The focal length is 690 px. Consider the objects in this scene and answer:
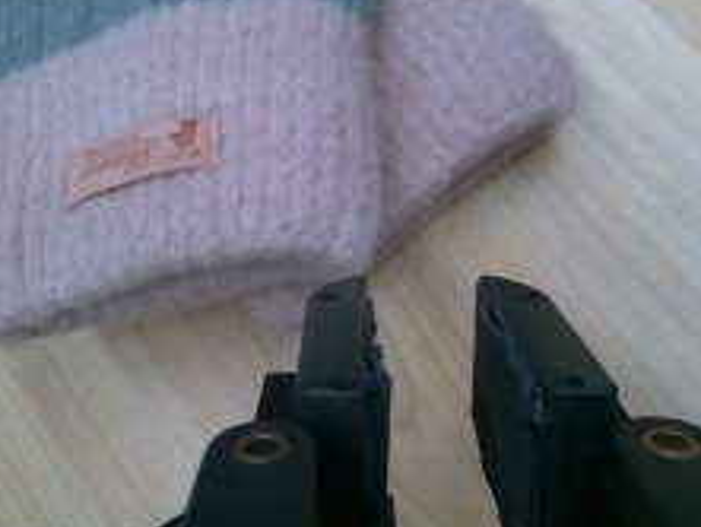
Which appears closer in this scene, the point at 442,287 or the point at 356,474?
the point at 356,474

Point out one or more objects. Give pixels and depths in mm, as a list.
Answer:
- labelled pink cuff (169,157): 124 mm

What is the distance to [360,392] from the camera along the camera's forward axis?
0.07 m

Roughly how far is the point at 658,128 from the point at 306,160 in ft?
0.25

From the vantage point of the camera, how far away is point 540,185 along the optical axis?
14.6 centimetres

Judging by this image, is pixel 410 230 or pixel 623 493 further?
pixel 410 230

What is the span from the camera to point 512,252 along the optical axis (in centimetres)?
14.4

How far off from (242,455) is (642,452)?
1.55 inches

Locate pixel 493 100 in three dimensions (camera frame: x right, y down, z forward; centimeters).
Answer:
(2.8, -3.2, 13.7)

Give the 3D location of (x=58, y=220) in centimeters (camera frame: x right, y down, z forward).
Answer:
(-5.3, -0.8, 12.7)

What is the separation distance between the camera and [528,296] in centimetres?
9.5

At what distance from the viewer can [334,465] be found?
0.242ft

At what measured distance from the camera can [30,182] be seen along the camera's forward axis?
131 millimetres

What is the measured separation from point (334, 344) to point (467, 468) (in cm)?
6.8

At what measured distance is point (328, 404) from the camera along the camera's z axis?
0.240 ft

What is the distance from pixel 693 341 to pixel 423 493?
0.204ft

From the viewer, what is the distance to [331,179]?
0.397 ft
